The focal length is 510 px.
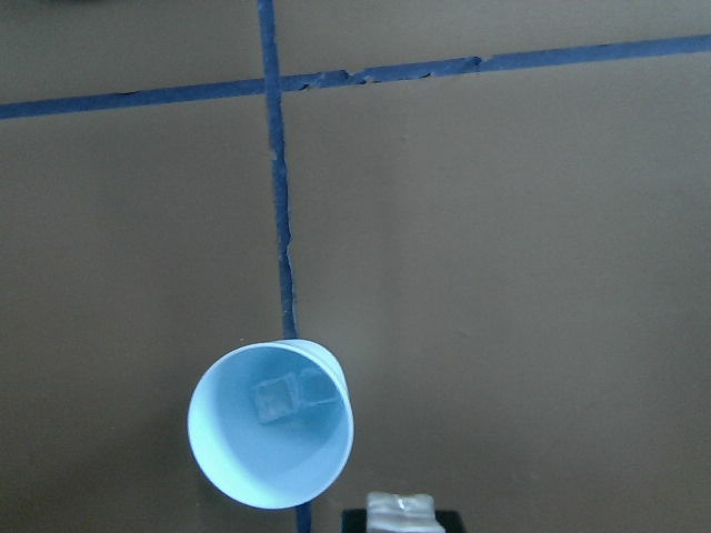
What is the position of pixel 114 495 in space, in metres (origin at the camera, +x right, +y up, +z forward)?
(-0.155, -0.148, 0.328)

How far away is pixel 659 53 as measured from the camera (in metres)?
0.304

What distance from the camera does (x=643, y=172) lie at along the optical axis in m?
0.306

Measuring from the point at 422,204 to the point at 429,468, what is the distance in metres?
0.161

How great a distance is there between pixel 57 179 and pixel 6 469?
19.2 cm

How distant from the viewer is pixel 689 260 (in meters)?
0.304

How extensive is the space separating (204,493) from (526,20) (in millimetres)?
353

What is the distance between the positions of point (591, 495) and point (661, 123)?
0.227 m

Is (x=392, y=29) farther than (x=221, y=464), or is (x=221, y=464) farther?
(x=392, y=29)

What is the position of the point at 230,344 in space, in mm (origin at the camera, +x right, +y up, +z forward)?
(-79, -50, 323)

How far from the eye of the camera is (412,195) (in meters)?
0.315

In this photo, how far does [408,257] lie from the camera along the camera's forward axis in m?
0.315

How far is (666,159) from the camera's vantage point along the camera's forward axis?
12.00 inches

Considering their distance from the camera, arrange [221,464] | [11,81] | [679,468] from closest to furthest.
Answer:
1. [221,464]
2. [679,468]
3. [11,81]

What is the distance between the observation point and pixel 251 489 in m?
0.248

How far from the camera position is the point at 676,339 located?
0.305 m

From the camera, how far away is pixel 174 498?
32.5 cm

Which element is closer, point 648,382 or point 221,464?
point 221,464

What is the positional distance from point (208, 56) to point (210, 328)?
0.172 m

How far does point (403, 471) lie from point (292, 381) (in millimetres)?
88

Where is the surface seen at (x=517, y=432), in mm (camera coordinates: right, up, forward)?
(97, -102, 311)

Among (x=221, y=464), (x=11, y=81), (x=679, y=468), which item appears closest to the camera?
(x=221, y=464)

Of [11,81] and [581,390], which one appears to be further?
[11,81]
